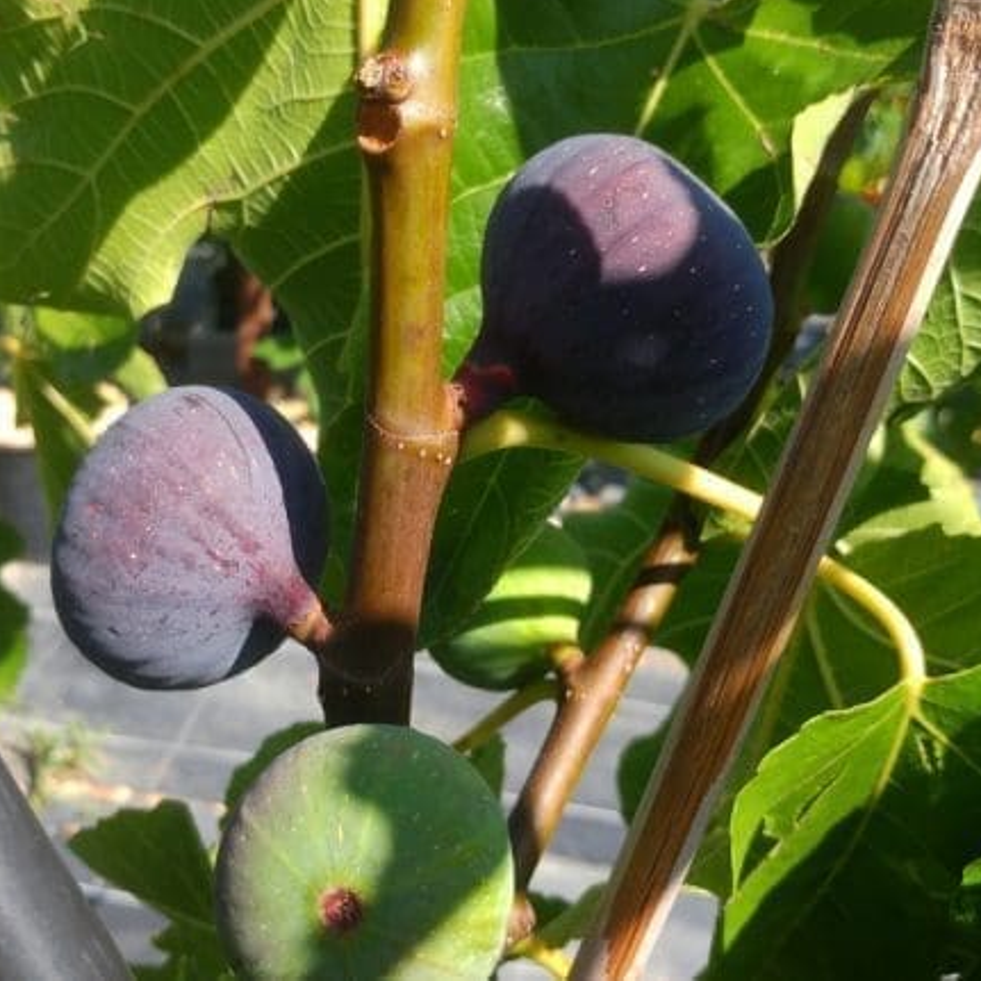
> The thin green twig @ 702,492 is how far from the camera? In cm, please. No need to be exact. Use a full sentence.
In camera coordinates, the thin green twig @ 702,492 has a depth of 39 cm.
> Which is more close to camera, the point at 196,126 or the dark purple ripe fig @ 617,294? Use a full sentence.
Of the point at 196,126 and the dark purple ripe fig @ 617,294, the one in front from the camera's view is the dark purple ripe fig @ 617,294.
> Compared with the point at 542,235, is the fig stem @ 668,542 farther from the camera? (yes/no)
yes
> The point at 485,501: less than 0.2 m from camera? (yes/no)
no
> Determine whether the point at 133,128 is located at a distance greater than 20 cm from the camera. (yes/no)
yes
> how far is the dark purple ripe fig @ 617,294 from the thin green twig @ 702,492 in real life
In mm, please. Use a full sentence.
The distance from the thin green twig @ 702,492 to the dark purple ripe fig @ 617,294 is 40 mm.
